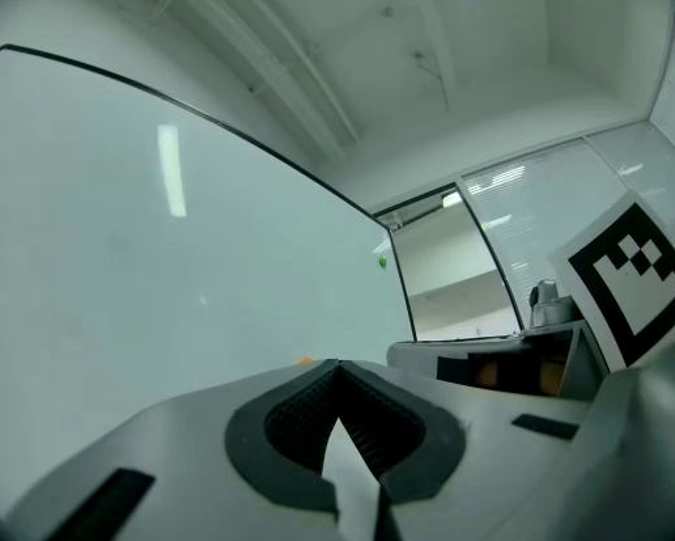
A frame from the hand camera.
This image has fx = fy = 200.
Prompt: Find the depth of the spot at pixel <314, 241>. No need to be exact.
Response: About 365mm

Prompt: What's the z-distance of the spot at pixel <246, 342> from the camera? No need to be exact.
Response: About 211mm

Prompt: What depth would a depth sensor at the camera report for the spot at pixel <361, 444>? No need to be exact.
Response: About 81mm

Prompt: Does the spot at pixel <183, 282> lie farther from the camera than the spot at pixel <276, 127>?
Response: No

Prompt: Do you think the spot at pixel <482, 115> or the spot at pixel <294, 131> is closer to the camera?
Response: The spot at pixel <482, 115>

Prompt: If you stretched a string from the spot at pixel <361, 444> straight to the spot at pixel <482, 115>, how long would it be? No need to be exact.
Response: About 2348mm

